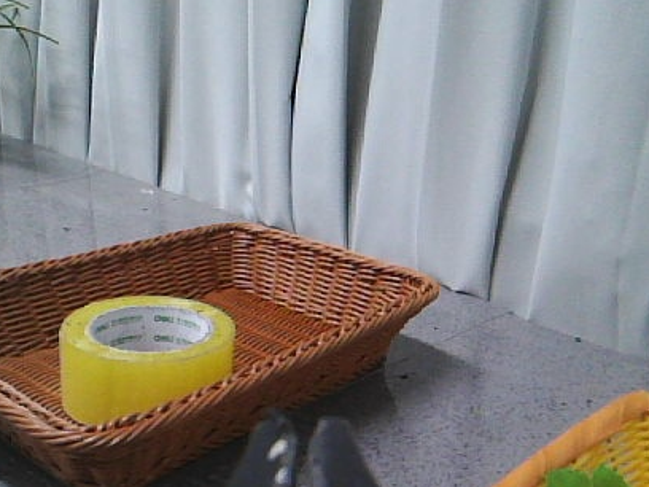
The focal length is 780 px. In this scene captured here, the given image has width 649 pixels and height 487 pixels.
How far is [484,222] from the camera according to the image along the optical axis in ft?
2.481

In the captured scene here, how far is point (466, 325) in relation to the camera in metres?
0.711

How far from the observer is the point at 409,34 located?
762mm

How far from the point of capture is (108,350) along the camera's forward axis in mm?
455

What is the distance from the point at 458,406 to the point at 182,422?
0.782 feet

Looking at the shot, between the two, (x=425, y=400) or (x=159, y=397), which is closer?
(x=159, y=397)

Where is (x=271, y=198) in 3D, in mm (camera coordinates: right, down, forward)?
(-65, -55, 941)

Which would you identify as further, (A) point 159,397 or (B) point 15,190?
(B) point 15,190

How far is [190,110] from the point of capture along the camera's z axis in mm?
1031

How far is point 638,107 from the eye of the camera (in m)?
0.624

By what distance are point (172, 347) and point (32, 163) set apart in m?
0.776

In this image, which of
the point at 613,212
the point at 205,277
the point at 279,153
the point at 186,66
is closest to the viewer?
the point at 613,212

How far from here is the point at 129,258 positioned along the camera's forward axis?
0.638m

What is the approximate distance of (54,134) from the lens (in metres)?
1.267

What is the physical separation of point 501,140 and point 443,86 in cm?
7.7

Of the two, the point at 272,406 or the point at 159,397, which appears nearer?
the point at 159,397

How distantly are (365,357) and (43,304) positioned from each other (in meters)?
0.243

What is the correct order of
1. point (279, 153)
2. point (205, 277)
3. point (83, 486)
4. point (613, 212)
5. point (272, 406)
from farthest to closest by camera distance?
point (279, 153), point (205, 277), point (613, 212), point (272, 406), point (83, 486)

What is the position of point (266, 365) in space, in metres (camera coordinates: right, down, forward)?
(-0.034, 0.071, 0.454)

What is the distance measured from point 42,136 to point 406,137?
750mm

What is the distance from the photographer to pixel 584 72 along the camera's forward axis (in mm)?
643

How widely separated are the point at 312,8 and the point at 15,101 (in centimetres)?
70.7

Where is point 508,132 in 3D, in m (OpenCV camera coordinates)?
(0.168, -0.101, 0.725)
